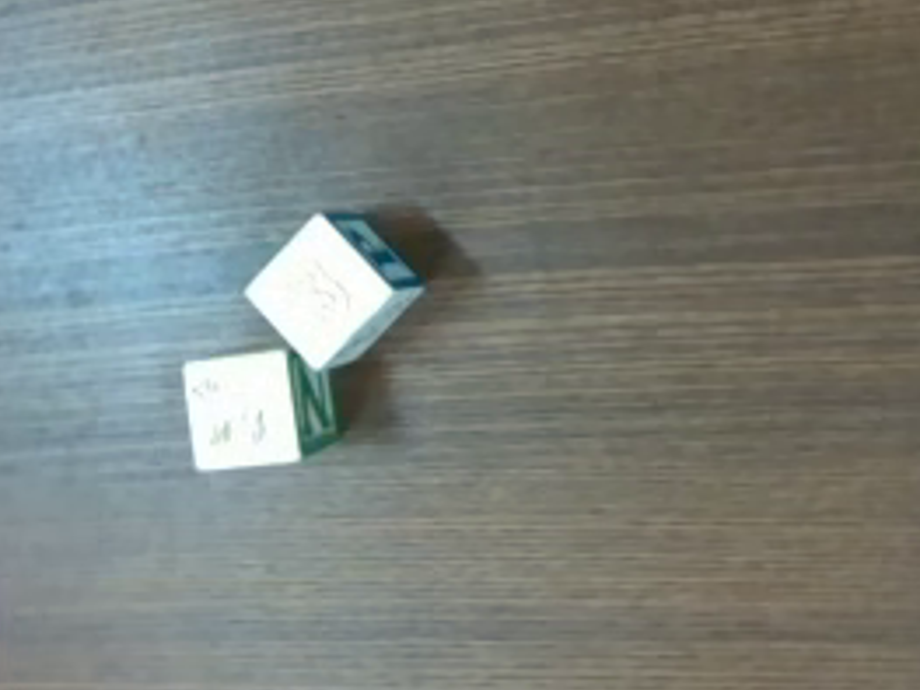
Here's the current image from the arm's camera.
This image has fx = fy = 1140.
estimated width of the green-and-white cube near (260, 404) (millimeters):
36
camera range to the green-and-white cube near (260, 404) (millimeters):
297
